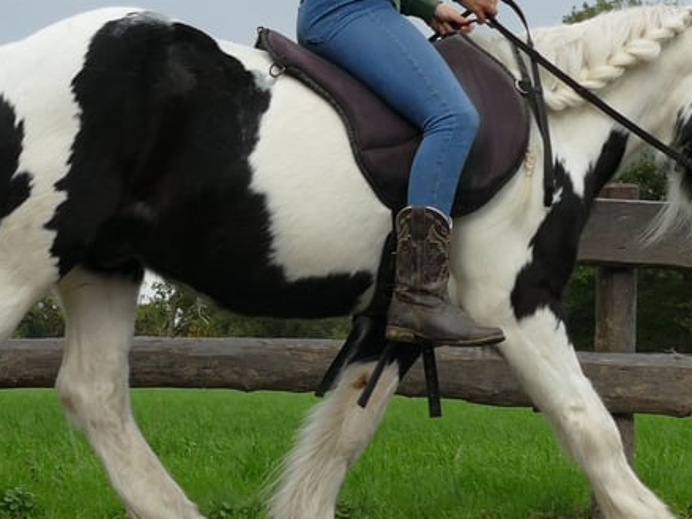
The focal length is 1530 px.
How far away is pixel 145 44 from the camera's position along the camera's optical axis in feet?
17.2

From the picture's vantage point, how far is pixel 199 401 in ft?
61.4

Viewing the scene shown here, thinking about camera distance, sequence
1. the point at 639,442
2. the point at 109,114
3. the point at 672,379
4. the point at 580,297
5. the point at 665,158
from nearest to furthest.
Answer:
the point at 109,114, the point at 665,158, the point at 672,379, the point at 639,442, the point at 580,297

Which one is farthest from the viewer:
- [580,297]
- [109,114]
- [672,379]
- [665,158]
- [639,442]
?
[580,297]

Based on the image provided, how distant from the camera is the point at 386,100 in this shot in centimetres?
546

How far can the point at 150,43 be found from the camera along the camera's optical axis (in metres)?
5.25

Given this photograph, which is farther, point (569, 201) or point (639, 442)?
point (639, 442)

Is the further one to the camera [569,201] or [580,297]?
[580,297]

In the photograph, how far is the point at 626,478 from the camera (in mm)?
5594

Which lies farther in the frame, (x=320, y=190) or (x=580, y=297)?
(x=580, y=297)

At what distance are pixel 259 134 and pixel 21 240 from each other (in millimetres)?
886

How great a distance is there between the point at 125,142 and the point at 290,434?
592 centimetres

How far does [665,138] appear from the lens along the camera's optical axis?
6.22m

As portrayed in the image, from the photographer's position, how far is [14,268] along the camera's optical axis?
17.0ft

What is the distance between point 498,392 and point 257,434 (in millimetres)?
3623

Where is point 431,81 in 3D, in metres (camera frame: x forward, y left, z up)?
(5.40, -0.30, 0.63)

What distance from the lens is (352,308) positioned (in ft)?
18.3

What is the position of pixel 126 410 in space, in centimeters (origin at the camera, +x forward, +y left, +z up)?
(572, 82, -57)

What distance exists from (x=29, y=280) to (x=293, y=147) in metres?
1.01

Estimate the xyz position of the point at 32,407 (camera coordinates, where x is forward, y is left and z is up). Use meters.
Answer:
(14.24, 2.93, -1.39)

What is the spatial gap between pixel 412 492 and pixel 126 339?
92.9 inches

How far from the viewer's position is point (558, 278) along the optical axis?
18.5ft

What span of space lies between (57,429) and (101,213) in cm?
591
